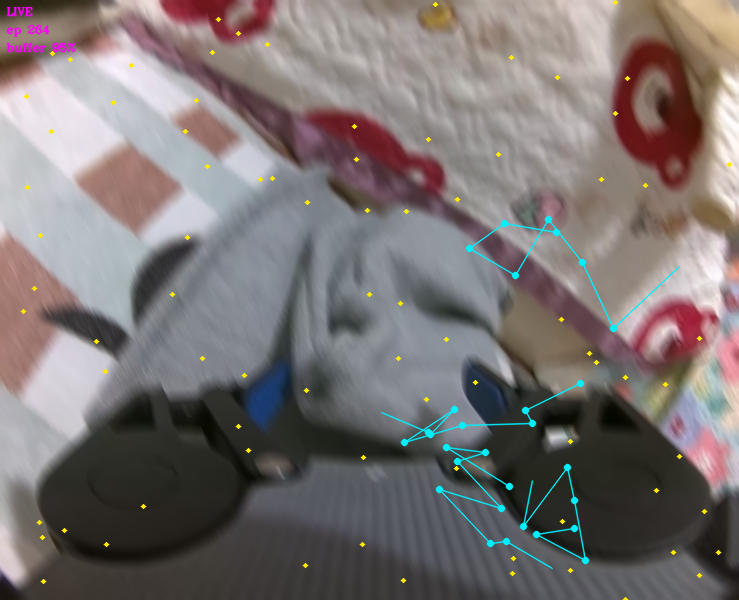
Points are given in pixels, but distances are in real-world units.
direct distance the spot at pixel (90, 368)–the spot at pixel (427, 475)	16 centimeters
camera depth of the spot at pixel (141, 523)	4 centimeters
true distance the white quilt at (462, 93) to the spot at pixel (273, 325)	33 centimeters
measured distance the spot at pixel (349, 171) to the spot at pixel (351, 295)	26 centimeters
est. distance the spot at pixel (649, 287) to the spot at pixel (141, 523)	70 centimeters
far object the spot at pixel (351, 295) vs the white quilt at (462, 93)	The white quilt at (462, 93)
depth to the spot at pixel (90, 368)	12 centimeters
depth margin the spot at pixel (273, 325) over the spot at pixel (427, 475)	15 centimeters
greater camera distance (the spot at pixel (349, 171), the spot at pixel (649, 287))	The spot at pixel (649, 287)
